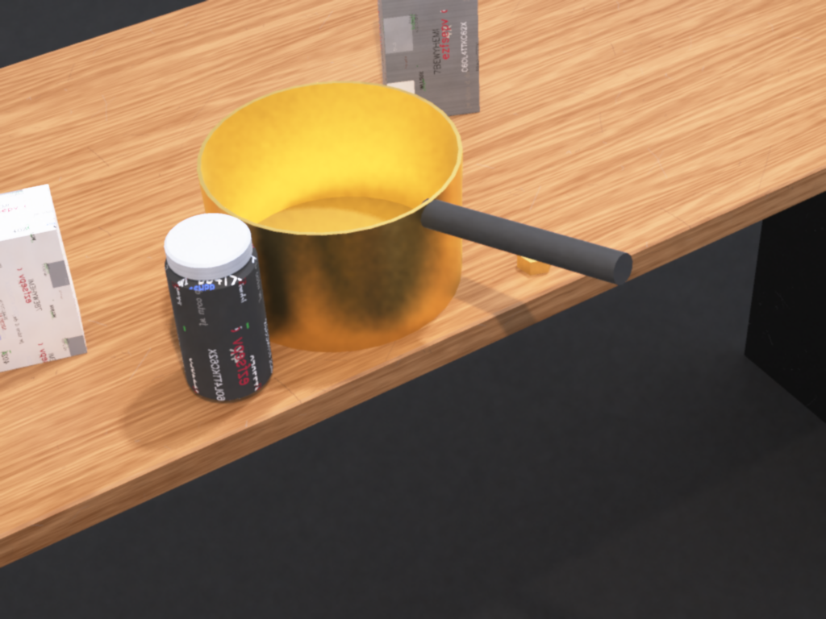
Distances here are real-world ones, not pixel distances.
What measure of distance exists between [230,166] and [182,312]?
0.622ft

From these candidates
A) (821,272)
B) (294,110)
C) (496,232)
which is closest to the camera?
(496,232)

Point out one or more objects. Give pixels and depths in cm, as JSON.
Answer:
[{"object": "pot", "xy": [355, 183], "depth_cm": 127.0}]

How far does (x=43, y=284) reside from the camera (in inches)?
43.21

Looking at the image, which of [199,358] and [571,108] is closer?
[199,358]

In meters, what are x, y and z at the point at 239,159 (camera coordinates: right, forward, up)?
(-0.139, 1.207, 0.120)

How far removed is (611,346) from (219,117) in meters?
1.269

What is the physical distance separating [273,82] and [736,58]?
438 millimetres

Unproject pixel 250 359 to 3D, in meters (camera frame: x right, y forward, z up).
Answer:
(-0.116, 1.080, -0.036)

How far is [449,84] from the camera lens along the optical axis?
4.424ft

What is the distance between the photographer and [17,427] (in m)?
1.093

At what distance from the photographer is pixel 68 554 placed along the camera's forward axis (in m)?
2.236

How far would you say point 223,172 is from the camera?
3.909 feet

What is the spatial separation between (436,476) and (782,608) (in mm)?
549

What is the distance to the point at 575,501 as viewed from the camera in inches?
89.37

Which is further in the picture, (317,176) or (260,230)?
(317,176)

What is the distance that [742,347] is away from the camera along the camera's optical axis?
8.232 ft

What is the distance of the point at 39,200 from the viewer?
43.16 inches
